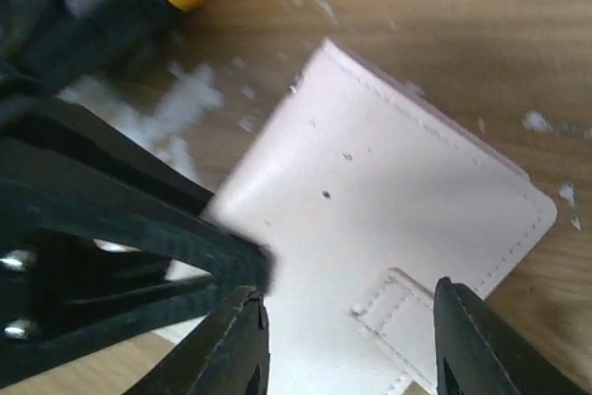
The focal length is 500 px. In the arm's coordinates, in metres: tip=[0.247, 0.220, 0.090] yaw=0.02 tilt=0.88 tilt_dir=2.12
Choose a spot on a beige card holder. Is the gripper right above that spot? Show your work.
Beige card holder: at (360, 183)
Spot straight below the gripper: (437, 302)
Offset right in the picture ~ -0.013 m
Offset up in the picture ~ 0.031 m
Picture right, in the arm's axes = (cos(yaw), sin(yaw)) = (cos(0.02), sin(0.02)) = (1.000, 0.020)
Picture up, in the arm's axes = (-sin(yaw), cos(yaw)) = (-0.020, 1.000)
Move = offset right * picture right + offset up * picture up = -0.013 * (1.000, 0.020) + 0.031 * (-0.020, 1.000) = (-0.014, 0.031) m
New position = tip + move = (0.247, 0.220) + (-0.014, 0.031) = (0.233, 0.251) m
Length of the move = sqrt((-0.014)**2 + 0.031**2) = 0.034 m
Lined up (within 0.02 m)? 0.034 >= 0.02, so no
